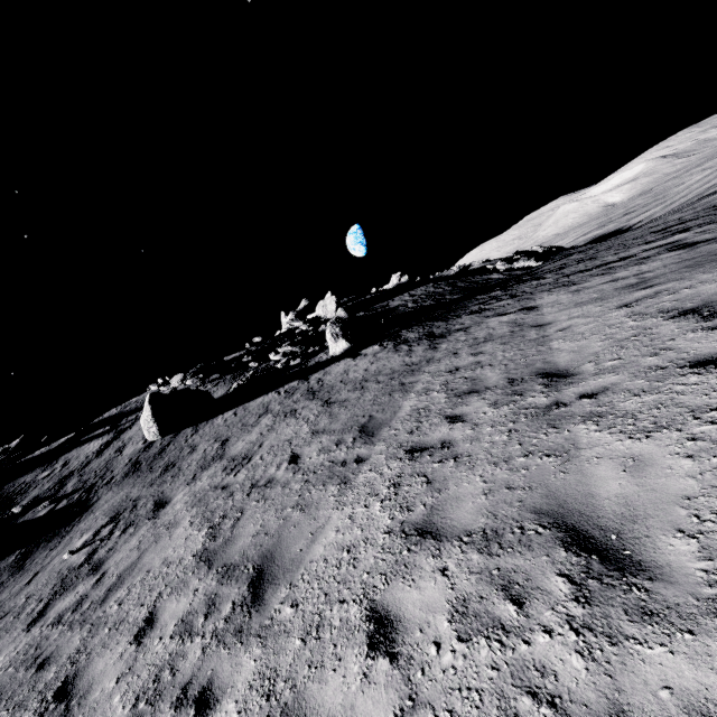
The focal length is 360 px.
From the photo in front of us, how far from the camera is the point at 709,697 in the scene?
68.7 inches

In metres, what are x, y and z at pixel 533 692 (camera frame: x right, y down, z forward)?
(1.06, 2.02, 2.17)

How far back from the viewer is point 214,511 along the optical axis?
7934 mm

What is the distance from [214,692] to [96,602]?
15.5 feet

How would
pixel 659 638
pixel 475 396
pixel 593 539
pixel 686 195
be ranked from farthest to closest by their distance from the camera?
pixel 686 195, pixel 475 396, pixel 593 539, pixel 659 638

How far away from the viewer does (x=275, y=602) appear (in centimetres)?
443

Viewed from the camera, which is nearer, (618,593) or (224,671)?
(618,593)

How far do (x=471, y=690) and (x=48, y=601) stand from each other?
9530mm

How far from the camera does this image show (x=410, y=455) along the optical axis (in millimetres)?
6195

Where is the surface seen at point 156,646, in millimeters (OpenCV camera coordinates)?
(-2640, 3766, 4680)

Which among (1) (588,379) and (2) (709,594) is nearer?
(2) (709,594)

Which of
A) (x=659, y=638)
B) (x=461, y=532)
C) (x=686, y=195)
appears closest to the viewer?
(x=659, y=638)

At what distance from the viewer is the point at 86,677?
477cm

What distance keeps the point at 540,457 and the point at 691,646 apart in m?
2.42

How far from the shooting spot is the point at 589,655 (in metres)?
2.19

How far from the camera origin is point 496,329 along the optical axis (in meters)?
12.1

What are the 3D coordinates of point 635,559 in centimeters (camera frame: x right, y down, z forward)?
(199, 145, 258)

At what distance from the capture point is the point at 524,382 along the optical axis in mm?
6734

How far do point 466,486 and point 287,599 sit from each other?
2.58 m

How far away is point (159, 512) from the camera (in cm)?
958

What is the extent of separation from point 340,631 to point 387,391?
24.9 feet

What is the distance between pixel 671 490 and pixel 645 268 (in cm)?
1028
